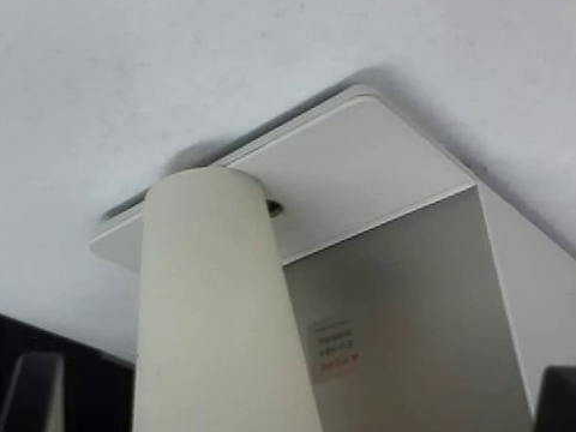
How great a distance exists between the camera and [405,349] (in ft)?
1.450

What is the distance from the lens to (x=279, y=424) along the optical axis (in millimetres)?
348

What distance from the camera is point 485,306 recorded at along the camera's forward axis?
427 millimetres

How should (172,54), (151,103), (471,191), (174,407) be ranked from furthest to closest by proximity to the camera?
1. (471,191)
2. (151,103)
3. (172,54)
4. (174,407)

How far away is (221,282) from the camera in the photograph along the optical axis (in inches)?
14.93

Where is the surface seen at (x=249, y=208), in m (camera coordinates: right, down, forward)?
(-0.019, -0.003, 0.412)

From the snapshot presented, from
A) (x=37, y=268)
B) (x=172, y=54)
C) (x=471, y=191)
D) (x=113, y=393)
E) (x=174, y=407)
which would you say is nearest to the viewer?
(x=174, y=407)

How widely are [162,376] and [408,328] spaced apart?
0.140 metres

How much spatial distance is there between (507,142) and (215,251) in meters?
0.166

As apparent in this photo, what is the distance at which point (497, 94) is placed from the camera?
432 mm

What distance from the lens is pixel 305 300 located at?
0.490 m

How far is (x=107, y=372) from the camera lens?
2.099 ft

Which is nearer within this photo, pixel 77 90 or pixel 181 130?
pixel 77 90

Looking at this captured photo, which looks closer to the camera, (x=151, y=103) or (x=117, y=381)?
(x=151, y=103)

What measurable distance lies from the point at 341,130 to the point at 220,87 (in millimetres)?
57

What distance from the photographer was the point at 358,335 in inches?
18.19

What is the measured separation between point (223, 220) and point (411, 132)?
92 mm

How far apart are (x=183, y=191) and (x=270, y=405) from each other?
11.2 cm

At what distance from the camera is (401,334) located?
1.465ft

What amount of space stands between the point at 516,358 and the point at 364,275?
0.095m

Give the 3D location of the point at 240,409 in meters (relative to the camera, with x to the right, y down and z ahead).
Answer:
(-0.019, 0.077, 0.346)

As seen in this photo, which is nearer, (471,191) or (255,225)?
(255,225)

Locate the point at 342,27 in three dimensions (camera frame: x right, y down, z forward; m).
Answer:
(0.021, -0.077, 0.380)
